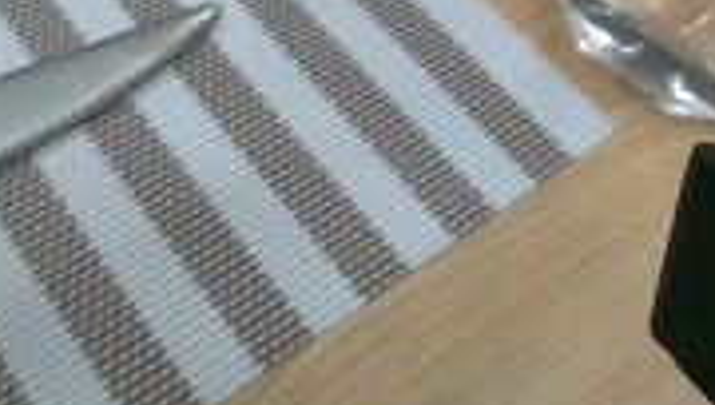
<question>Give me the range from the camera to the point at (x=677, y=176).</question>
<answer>18.9 centimeters.</answer>
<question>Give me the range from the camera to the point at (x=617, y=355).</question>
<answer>16.4 centimeters.</answer>
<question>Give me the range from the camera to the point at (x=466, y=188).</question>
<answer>17.3 centimeters.</answer>
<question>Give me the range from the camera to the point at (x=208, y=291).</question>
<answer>14.7 centimeters.</answer>
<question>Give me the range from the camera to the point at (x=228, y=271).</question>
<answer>15.0 centimeters.</answer>
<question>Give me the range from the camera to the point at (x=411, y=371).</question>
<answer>15.1 centimeters.</answer>
